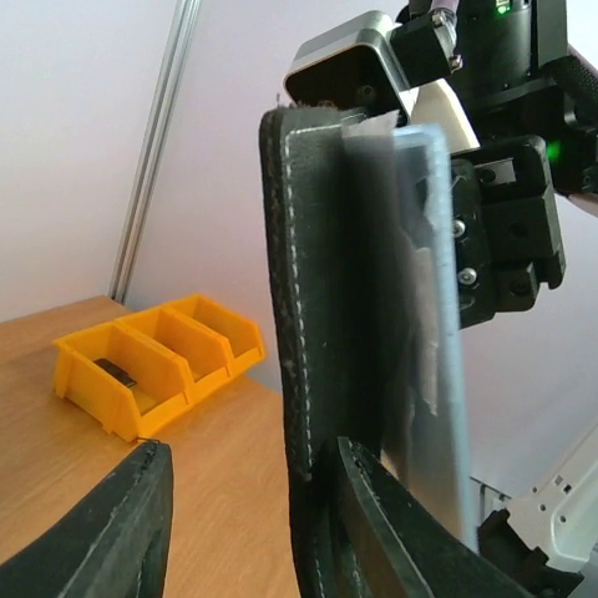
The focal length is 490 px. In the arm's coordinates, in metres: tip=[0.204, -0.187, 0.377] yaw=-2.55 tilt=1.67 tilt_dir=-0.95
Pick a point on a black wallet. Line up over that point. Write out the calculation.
Black wallet: pixel (314, 287)
Spot straight below the gripper: (251, 468)
Error right in the picture: about 0.003 m
Error up in the picture: about 0.013 m
Picture right, in the arm's axes = (cos(yaw), sin(yaw)) = (cos(-2.55), sin(-2.55)) = (-0.830, -0.558)
Picture up, in the arm's axes = (-sin(yaw), cos(yaw)) = (0.558, -0.830)
Move = error right * picture right + error up * picture up = 0.003 * (-0.830, -0.558) + 0.013 * (0.558, -0.830) = (0.005, -0.012) m
New position = tip + move = (0.204, -0.187) + (0.005, -0.012) = (0.209, -0.199) m
Length of the move = sqrt(0.005^2 + (-0.012)^2) = 0.013 m
Lined up to begin with (within 0.02 m)? 0.013 < 0.02, so yes
